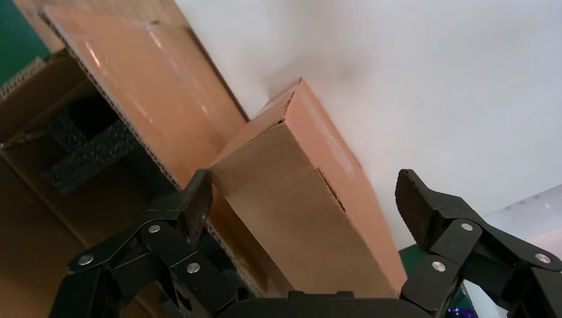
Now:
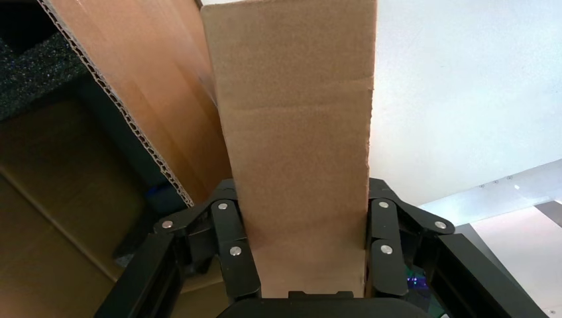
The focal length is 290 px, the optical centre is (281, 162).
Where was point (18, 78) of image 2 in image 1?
[88, 156]
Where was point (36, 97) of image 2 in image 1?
[100, 169]
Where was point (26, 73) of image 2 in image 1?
[94, 152]
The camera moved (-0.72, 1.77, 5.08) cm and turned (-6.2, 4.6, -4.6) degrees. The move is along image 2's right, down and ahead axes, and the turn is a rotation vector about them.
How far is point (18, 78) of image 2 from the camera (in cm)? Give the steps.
Same point in image 1: (88, 156)
Lens distortion: small
Without the rotation = (88, 156) rotated by (6.2, -4.6, 4.6) degrees = (52, 105)
Disparity in x = 52 - 18 = 34 px
Pixels from centre = 52 - 281 = -229 px
Depth = (focal length * move right - pixels from centre * move ahead) / disparity = (290 * (-0.72) - (-229) * 5.08) / 34 = (-208.8 - (-1163.32)) / 34 = 954.52 / 34 = 28.1 cm
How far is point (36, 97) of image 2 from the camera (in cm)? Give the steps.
Same point in image 1: (100, 169)
Lens distortion: small
Without the rotation = (100, 169) rotated by (6.2, -4.6, 4.6) degrees = (66, 121)
Disparity in x = 66 - 36 = 30 px
Pixels from centre = 66 - 281 = -215 px
Depth = (focal length * move right - pixels from centre * move ahead) / disparity = (290 * (-0.72) - (-215) * 5.08) / 30 = (-208.8 - (-1092.2)) / 30 = 883.4 / 30 = 29.4 cm
